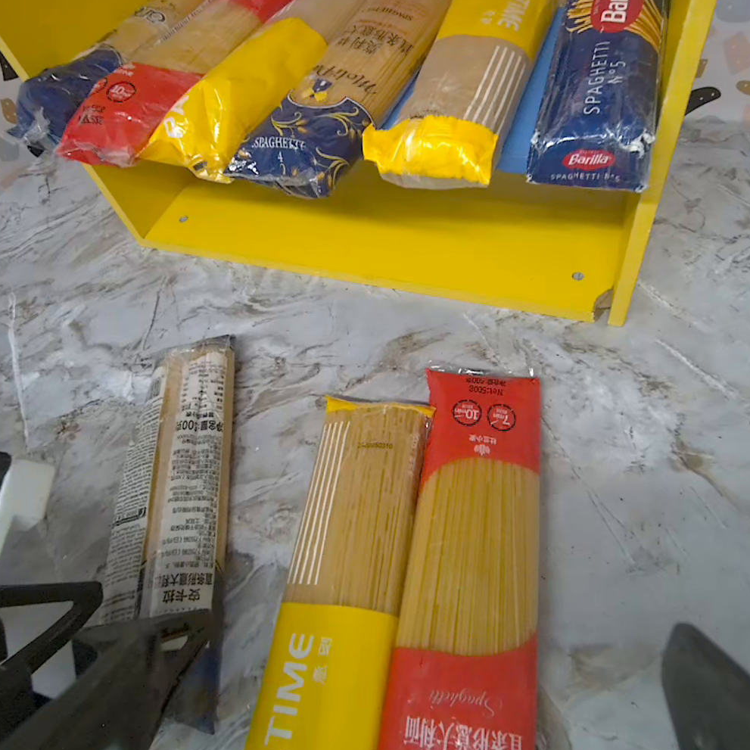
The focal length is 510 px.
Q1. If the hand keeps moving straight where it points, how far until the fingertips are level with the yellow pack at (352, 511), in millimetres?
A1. The gripper's remaining advance to be level with the yellow pack at (352, 511) is 199 mm.

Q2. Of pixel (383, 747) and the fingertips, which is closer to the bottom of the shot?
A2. Pixel (383, 747) is closer to the bottom edge than the fingertips.

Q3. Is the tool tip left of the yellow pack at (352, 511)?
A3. nope

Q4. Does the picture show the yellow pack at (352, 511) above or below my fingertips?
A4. In the picture, the yellow pack at (352, 511) is above the fingertips.

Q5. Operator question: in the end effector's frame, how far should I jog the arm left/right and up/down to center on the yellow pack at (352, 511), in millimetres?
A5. Aligning the claw with the yellow pack at (352, 511) in the gripper frame takes 38 mm to the left and 147 mm down.

